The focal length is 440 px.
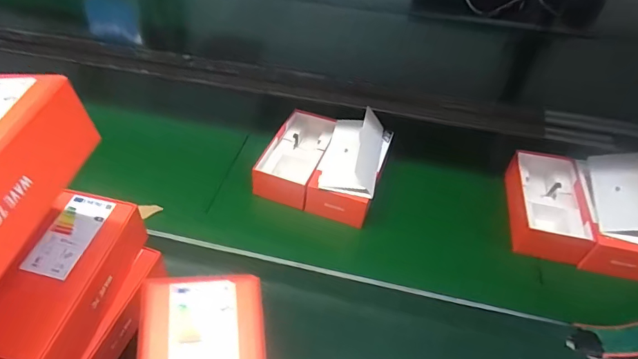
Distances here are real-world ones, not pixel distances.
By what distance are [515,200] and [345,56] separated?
0.932 m

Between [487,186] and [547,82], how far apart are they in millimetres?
704

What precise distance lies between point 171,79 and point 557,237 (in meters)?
0.791

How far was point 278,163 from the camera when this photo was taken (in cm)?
72.3

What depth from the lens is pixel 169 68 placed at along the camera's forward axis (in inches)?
38.55

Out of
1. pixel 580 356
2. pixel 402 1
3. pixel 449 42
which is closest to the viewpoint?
pixel 580 356

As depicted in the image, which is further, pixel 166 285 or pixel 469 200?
pixel 469 200

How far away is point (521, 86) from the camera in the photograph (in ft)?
4.532

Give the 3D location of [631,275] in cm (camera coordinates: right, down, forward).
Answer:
(42.9, 13.6, 64.7)

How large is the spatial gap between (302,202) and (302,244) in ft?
0.406

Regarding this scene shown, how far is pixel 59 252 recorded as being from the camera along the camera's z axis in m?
0.395

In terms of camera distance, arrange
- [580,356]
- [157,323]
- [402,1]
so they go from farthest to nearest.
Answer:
1. [402,1]
2. [580,356]
3. [157,323]

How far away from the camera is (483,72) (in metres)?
1.423

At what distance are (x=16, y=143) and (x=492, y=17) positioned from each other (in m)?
1.288

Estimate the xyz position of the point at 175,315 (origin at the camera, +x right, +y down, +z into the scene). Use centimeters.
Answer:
(-11.2, 10.6, 32.9)

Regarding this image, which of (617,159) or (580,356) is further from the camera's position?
(617,159)

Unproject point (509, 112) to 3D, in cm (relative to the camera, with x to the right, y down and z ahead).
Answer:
(37.7, -13.2, 94.0)

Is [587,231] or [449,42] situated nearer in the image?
[587,231]

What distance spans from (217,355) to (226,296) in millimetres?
48

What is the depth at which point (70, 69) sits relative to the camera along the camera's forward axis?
3.888 ft

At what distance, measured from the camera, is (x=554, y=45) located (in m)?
1.304

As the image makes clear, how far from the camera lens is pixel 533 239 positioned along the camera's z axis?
648mm

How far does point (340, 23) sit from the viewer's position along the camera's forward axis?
1460 mm
